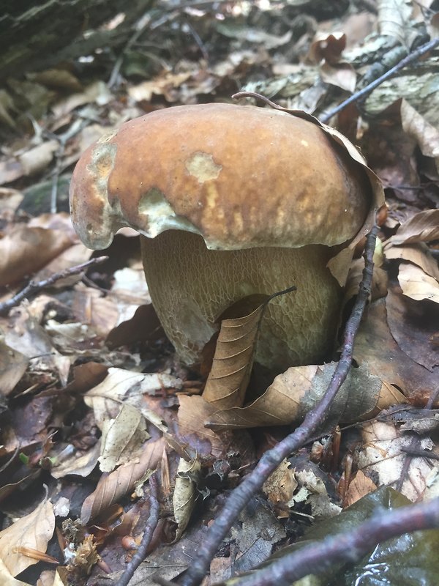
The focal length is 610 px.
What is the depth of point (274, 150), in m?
0.207
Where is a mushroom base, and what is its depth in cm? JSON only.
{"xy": [237, 278], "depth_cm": 24.4}
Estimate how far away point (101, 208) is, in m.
0.227
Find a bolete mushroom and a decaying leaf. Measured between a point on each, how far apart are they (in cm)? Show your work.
Bolete mushroom: at (228, 220), depth ≈ 20.4 cm
Decaying leaf: at (304, 399), depth ≈ 23.7 cm
Gap in the image plane ≈ 7.2 cm
Depth gap = 23.7 - 20.4 = 3.3 cm
Straight-line distance = √(gap in the image plane² + depth gap²) = √(7.2² + 3.3²) = 7.9 cm
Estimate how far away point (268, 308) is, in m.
0.247
